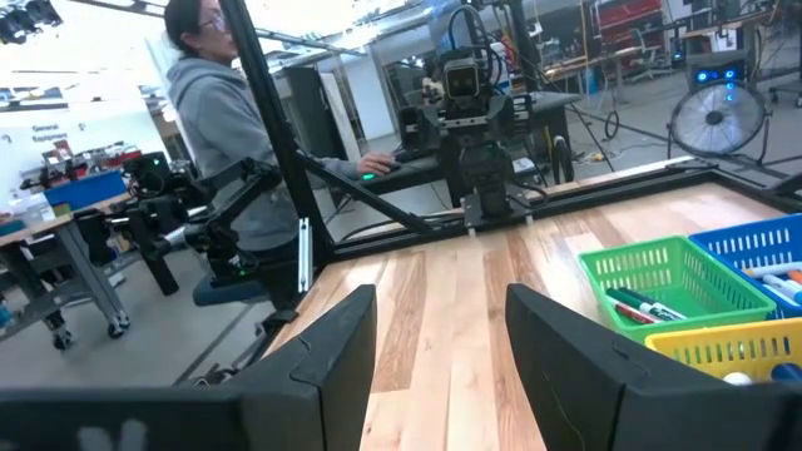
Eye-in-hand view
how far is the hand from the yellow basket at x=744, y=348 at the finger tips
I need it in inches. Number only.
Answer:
12.5
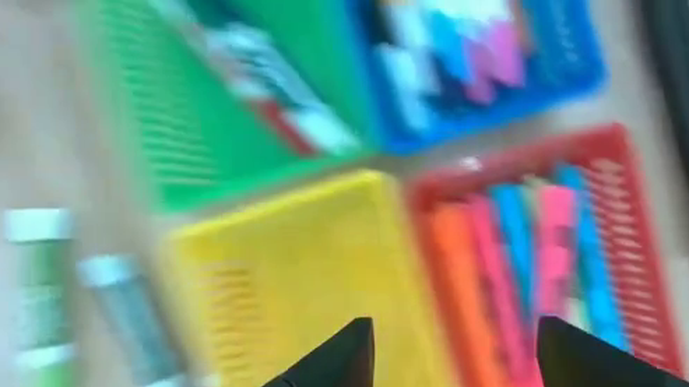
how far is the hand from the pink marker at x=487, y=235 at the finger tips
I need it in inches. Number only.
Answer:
6.0
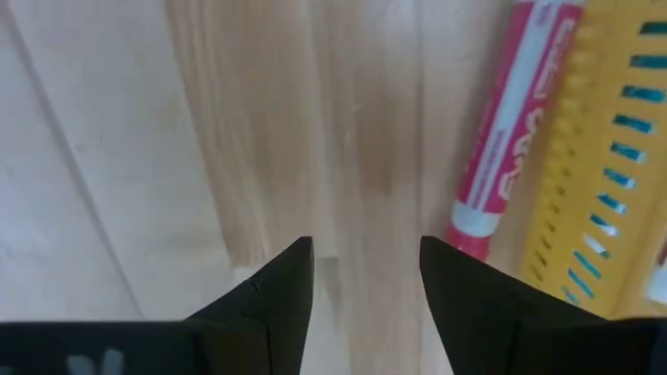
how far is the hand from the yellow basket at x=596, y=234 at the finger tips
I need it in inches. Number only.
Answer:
2.7
